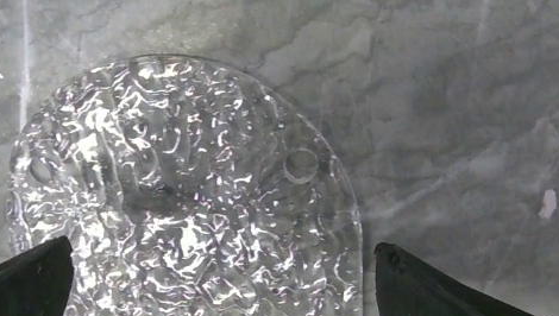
I want to know how far the spot at pixel (459, 163) is from the camera. Report lengths in mm. Just the number.
143
closer to camera: the spot at pixel (127, 246) or the spot at pixel (548, 68)?
spot at pixel (548, 68)
Need the closer of the spot at pixel (230, 297) and the spot at pixel (470, 174) to the camera.
spot at pixel (470, 174)
Now find how far the spot at pixel (8, 121) is from the spot at pixel (548, 68). Report lengths in mm. Just the number.
155
distance from the spot at pixel (459, 163) to the spot at pixel (470, 174) (mm)? Just the number.
4
How far away from the viewer does the spot at pixel (453, 200) sit (mm)? Just the number.
146
